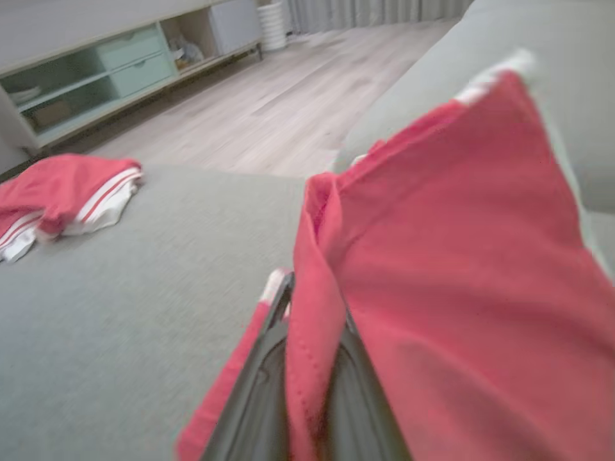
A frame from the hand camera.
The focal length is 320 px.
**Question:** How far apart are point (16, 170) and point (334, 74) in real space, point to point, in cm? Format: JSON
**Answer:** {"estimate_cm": 200.0}

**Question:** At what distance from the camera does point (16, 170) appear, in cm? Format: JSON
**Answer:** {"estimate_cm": 178.7}

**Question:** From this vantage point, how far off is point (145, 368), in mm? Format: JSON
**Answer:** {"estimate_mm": 197}

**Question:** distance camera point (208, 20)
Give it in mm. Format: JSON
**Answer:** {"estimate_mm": 2383}

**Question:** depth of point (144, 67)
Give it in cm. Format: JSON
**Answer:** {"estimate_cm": 200.0}

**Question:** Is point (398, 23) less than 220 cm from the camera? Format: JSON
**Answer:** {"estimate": false}

